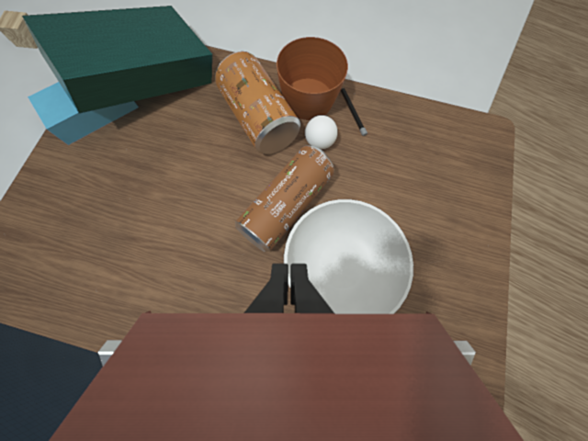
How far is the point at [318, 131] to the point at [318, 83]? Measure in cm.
11.5
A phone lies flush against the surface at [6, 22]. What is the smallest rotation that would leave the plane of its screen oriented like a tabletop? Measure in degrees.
1
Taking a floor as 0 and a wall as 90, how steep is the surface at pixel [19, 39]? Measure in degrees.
90
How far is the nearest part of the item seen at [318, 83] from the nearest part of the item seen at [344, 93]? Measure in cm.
1.3
